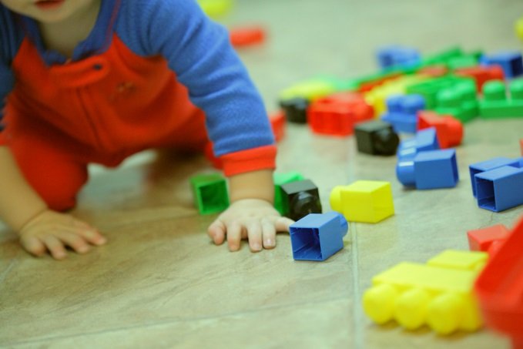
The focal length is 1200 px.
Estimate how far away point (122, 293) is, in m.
0.983
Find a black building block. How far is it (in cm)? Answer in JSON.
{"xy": [376, 138], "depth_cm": 119.2}
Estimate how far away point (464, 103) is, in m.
1.266
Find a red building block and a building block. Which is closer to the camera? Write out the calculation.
Red building block: pixel (338, 113), depth ≈ 129.9 cm
Building block: pixel (424, 297), depth ≈ 84.3 cm
Depths: 84.3 < 129.9
Closer: building block
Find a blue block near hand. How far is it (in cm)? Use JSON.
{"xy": [429, 169], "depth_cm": 107.2}
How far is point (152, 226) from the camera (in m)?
1.133
